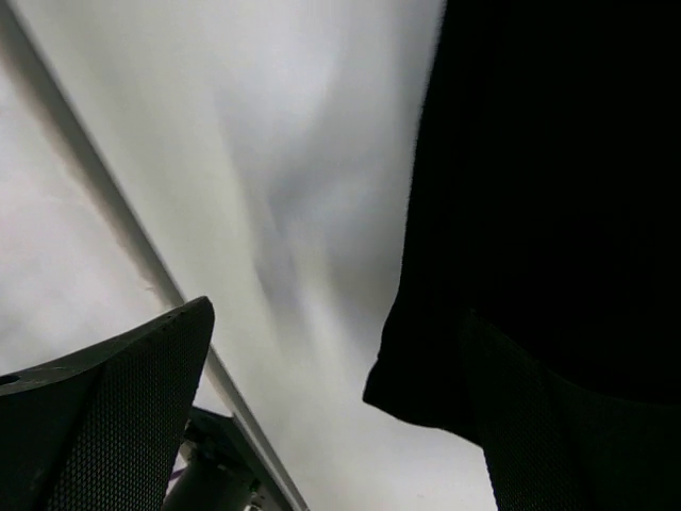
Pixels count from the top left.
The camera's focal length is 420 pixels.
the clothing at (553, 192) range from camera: 11.3 centimeters.
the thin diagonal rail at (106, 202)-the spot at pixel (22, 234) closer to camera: The thin diagonal rail at (106, 202).
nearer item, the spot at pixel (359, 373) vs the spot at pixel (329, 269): The spot at pixel (329, 269).
